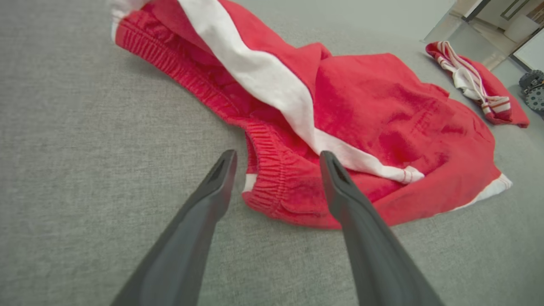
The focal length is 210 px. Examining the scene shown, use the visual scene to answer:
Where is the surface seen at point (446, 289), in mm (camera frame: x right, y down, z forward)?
(128, 105, 143)

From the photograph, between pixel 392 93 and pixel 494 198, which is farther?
pixel 494 198

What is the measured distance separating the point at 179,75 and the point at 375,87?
0.150 metres

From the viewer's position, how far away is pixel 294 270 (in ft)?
0.386

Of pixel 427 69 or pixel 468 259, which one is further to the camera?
pixel 427 69

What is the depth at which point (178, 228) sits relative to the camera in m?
0.063

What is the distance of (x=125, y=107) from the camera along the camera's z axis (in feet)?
0.448

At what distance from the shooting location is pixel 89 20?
17.4cm

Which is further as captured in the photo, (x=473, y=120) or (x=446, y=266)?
(x=473, y=120)

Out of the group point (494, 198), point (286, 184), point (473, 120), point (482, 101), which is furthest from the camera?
point (482, 101)

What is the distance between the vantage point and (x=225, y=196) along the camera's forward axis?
0.082m

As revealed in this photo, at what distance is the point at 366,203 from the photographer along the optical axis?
0.075m

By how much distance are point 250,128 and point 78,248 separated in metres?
0.106

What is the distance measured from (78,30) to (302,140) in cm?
20.6

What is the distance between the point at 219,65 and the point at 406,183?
16.4cm

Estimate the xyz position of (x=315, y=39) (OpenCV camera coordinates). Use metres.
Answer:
(0.058, -0.141, 0.271)

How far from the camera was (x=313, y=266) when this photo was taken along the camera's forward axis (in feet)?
0.399

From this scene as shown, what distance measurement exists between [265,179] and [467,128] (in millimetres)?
245

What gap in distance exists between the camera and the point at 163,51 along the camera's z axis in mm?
146

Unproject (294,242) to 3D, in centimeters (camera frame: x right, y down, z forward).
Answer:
(1.4, 5.8, 12.5)

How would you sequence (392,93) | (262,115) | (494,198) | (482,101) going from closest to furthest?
(262,115) → (392,93) → (494,198) → (482,101)

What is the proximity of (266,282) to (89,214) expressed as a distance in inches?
3.86

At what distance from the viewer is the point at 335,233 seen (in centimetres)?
13.5
